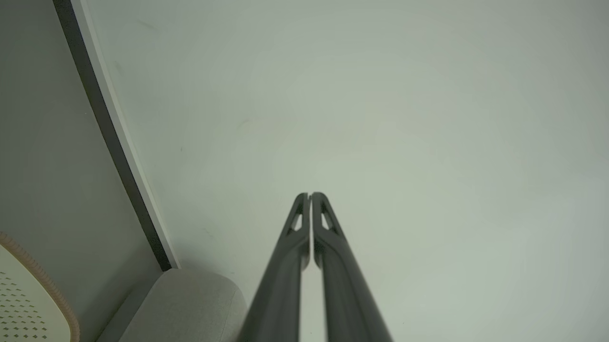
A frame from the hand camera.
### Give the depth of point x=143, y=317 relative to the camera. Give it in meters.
roughly 0.574 m

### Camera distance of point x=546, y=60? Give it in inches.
roughly 19.5 in

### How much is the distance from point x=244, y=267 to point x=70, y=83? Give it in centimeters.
roughly 68.5 cm

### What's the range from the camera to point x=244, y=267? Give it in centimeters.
roughly 81.0 cm

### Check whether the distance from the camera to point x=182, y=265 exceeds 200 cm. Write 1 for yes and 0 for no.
0

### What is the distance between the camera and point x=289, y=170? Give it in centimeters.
roughly 63.1 cm

